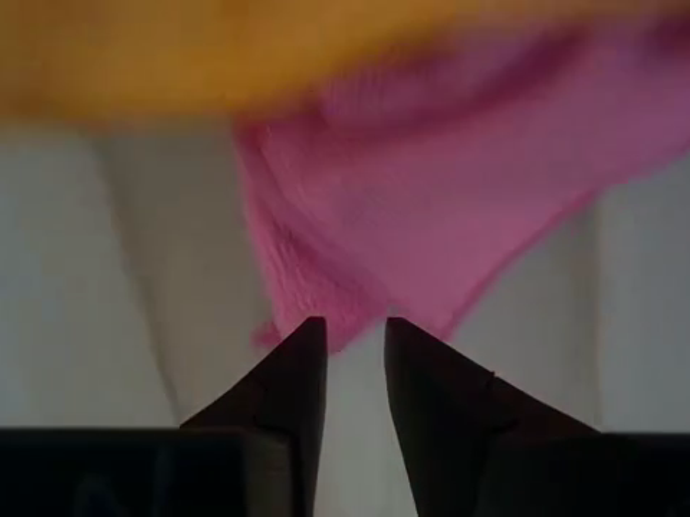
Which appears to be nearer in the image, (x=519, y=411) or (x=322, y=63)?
(x=519, y=411)

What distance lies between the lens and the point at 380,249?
0.449 ft

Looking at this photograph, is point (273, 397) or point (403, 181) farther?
point (403, 181)

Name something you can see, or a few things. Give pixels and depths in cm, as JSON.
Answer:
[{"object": "pink towel", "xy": [434, 201], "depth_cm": 13.5}]

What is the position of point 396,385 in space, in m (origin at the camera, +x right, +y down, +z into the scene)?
(0.010, 0.025, 0.093)

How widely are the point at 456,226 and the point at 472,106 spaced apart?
0.109 feet

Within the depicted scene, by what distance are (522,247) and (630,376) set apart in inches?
2.60

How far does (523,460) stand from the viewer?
0.050 m

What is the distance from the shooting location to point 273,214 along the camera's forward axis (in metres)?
0.130

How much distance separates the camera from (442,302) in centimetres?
14.5

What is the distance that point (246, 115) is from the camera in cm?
12.4

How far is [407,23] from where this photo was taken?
118mm

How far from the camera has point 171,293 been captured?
13.5cm

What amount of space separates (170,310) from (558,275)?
12.1 cm

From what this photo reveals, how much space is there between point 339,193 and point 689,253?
11.8 centimetres

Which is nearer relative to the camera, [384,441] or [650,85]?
[650,85]

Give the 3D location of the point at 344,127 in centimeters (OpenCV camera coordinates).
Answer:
(0.0, -3.6, 12.6)

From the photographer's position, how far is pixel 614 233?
0.150m
